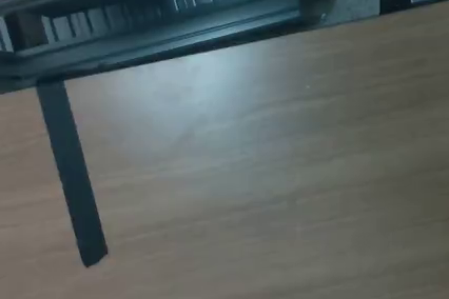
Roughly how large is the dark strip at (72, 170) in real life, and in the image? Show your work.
True size ≈ 15.7 cm
Endpoints: (50, 83), (96, 263)
Apparent size = √((96 - 50)² + (263 - 83)²) = 186 px
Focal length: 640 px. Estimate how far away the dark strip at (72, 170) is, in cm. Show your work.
Depth = focal length × true size / apparent size = 640 × 15.7 / 186 = 54.0 cm
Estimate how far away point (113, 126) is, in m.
0.542
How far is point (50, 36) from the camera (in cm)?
107.3
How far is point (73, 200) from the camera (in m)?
0.547
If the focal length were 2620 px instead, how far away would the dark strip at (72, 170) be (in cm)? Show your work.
Depth = focal length × true size / apparent size = 2620 × 15.7 / 186 = 221.2 cm
